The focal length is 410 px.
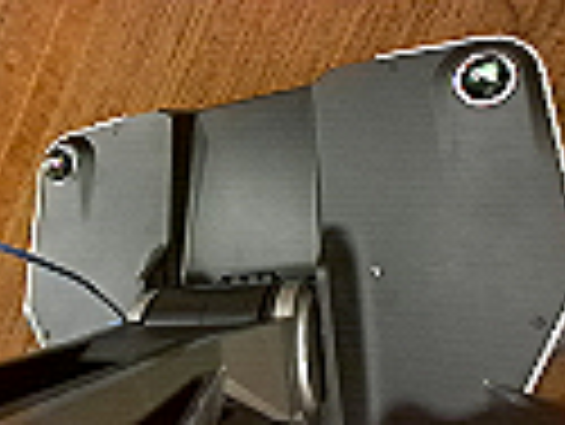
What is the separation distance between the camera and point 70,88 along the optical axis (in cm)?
92.1

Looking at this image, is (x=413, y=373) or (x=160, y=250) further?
(x=160, y=250)

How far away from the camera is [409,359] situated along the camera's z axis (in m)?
0.374

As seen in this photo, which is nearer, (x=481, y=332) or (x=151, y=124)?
(x=481, y=332)

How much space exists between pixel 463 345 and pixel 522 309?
6.0cm

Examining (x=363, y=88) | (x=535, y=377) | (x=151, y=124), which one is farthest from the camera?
(x=151, y=124)

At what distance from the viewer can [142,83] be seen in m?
0.854

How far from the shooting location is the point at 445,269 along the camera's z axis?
381mm

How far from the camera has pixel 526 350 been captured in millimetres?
346

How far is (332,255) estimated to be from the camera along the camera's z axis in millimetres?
412

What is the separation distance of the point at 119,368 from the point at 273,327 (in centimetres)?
14.2

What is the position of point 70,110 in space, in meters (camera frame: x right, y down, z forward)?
(-0.473, -0.227, 0.916)

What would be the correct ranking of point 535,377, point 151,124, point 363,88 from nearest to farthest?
point 535,377, point 363,88, point 151,124

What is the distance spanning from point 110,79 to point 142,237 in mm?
525

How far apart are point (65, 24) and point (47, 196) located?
567 mm

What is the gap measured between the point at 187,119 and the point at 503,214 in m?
0.393

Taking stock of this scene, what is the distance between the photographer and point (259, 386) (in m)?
0.295

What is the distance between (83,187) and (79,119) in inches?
16.57

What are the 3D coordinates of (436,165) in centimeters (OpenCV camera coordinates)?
(15.0, -4.6, 39.7)

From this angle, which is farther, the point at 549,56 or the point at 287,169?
the point at 549,56

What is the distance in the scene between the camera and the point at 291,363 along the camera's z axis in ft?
1.048

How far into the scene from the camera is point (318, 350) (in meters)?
0.350

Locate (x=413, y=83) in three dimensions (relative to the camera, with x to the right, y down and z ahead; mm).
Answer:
(133, -131, 412)
